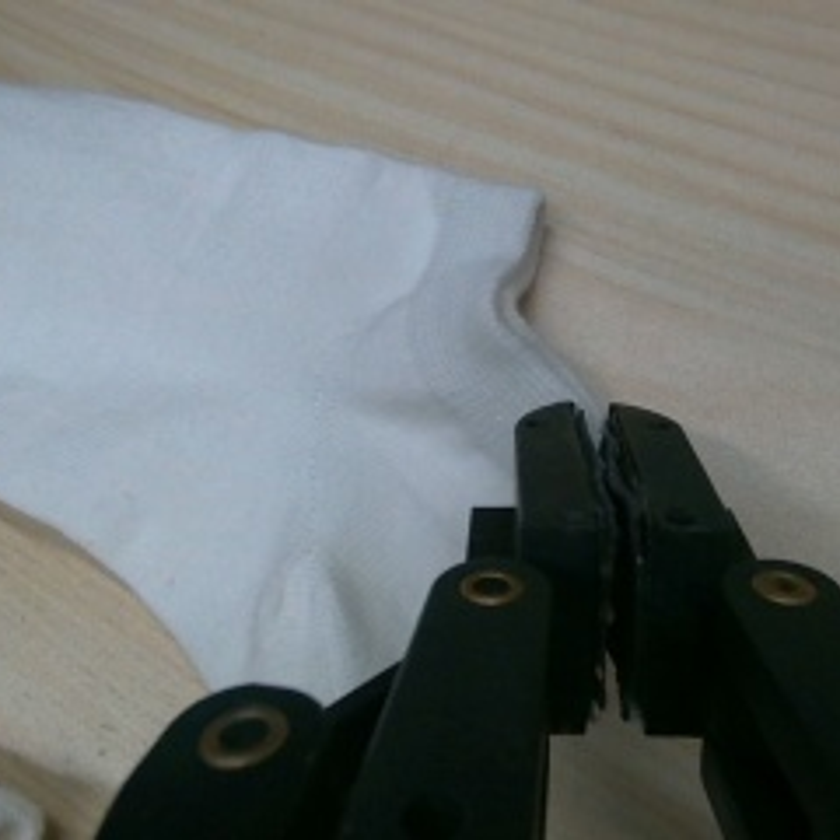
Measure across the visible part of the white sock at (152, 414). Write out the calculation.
Real span ≈ 8.1 cm
Edge pixels: (119, 571), (214, 126)
Span in pixels = sqrt((214 - 119)^2 + (571 - 126)^2) = 455 px
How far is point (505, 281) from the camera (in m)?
0.114
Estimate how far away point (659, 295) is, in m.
0.125
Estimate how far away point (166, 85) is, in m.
0.156
